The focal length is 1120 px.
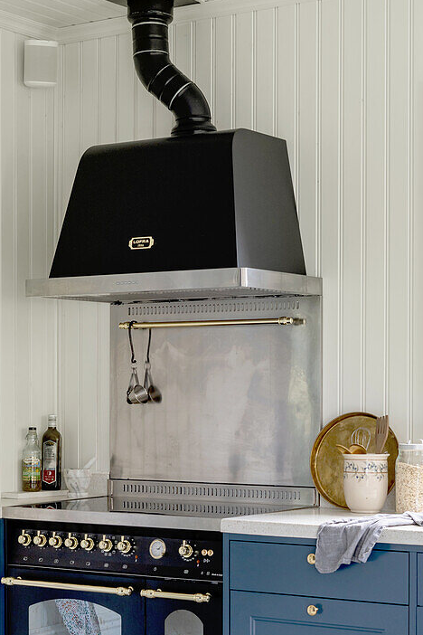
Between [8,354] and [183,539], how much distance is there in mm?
1233

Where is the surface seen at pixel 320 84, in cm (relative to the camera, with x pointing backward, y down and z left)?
(-388, -79, -37)

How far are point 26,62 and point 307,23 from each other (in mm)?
1116

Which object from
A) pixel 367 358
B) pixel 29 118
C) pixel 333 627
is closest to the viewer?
pixel 333 627

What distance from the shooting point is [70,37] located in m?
4.48

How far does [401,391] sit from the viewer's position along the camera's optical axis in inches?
143

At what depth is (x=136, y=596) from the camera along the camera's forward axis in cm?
346

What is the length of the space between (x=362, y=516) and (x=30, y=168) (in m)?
1.96

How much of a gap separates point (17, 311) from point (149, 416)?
0.66 metres

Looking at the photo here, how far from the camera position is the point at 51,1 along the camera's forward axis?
4156mm

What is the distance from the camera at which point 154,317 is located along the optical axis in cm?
420

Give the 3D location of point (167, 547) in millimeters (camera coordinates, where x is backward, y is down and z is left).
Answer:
(-3410, 703, 134)

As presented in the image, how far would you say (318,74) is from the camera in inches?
153

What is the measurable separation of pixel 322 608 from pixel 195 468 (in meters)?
1.04

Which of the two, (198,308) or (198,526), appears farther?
(198,308)

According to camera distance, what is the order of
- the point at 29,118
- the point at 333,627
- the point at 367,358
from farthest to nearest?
the point at 29,118 → the point at 367,358 → the point at 333,627

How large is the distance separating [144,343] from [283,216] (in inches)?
31.4

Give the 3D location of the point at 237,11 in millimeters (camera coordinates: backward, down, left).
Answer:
(-4072, -1089, -93)

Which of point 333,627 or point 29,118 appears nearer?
point 333,627

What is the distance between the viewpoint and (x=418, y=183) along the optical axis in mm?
3666

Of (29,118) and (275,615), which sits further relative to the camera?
(29,118)

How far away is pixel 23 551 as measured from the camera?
12.2 feet

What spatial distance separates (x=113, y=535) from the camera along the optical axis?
3.54m
